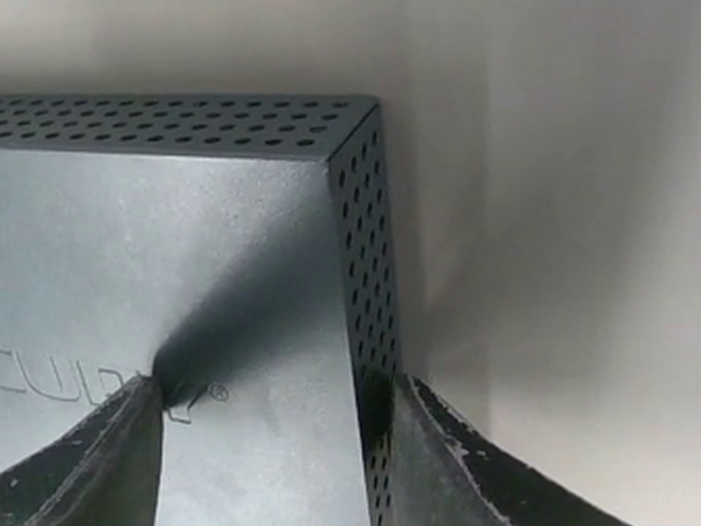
How far off is the surface at (360, 38) from whoever took this picture? A rough figure will do. Answer in a sentence.

I'd say 5 inches.

please estimate depth for the surface at (446, 292)
A rough figure will do. Answer in a sentence.

That's 6 inches.

Is the separation between the surface at (175, 80) and the camera under 10 inches? Reply YES or NO.

YES

between the surface at (211, 352) and the surface at (325, 177) which is further from camera
Answer in a sentence.

The farther one is the surface at (211, 352).

Depth reading at the surface at (521, 171)? A rough figure will do. Tell me briefly.

About 5 inches.

